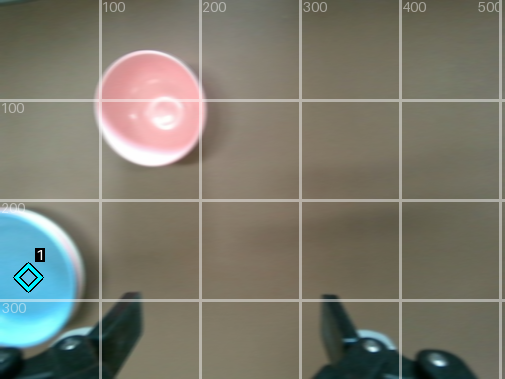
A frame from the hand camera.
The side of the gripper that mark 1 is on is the left.
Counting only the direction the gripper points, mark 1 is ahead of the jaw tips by 284 mm.
